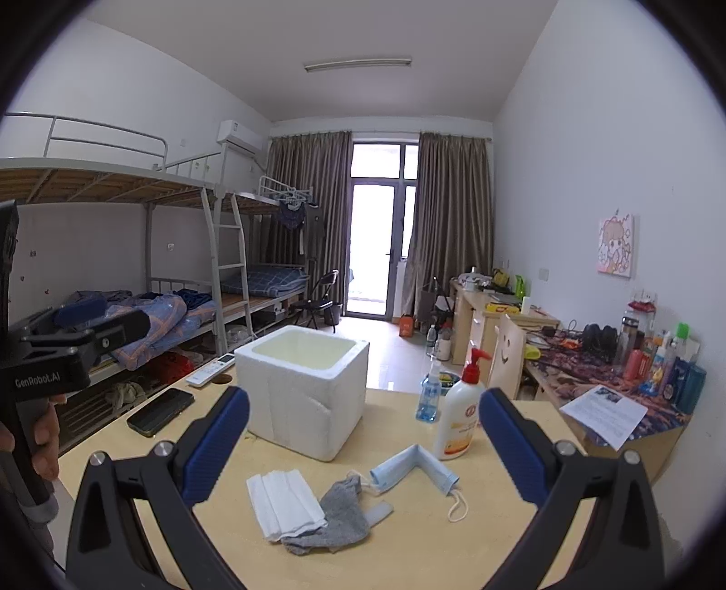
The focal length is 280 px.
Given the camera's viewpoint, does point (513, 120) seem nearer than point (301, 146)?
Yes

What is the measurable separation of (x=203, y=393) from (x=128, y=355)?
97.3 centimetres

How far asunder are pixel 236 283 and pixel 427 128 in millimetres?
3349

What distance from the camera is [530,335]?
108.4cm

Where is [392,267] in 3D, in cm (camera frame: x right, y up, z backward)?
(40.4, 58.6, -390.2)

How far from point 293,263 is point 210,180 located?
173.7 cm

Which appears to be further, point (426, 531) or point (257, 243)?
point (257, 243)

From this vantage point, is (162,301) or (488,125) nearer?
(162,301)

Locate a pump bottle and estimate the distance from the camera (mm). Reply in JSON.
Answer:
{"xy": [460, 414], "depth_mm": 383}

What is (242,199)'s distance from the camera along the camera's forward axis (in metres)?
2.27

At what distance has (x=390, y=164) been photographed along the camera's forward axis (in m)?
3.64

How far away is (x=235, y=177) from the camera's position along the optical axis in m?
3.18

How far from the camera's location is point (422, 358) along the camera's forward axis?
9.036ft

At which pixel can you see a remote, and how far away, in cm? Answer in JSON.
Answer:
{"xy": [209, 369], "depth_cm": 61.4}

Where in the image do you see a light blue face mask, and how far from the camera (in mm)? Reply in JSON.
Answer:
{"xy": [399, 467], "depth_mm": 359}

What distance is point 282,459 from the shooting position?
0.39m

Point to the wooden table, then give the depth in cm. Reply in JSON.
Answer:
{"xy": [399, 536], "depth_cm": 26.0}

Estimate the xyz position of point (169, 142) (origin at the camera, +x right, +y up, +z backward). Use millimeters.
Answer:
(-1995, 1716, -1949)

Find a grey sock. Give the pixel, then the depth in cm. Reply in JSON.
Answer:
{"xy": [339, 514], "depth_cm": 27.5}

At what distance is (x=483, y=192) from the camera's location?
327.5 centimetres

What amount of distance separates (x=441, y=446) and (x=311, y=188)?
3.92 m

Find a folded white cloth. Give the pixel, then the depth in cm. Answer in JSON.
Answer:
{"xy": [283, 501], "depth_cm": 28.8}

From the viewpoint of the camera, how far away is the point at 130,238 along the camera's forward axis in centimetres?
181.5
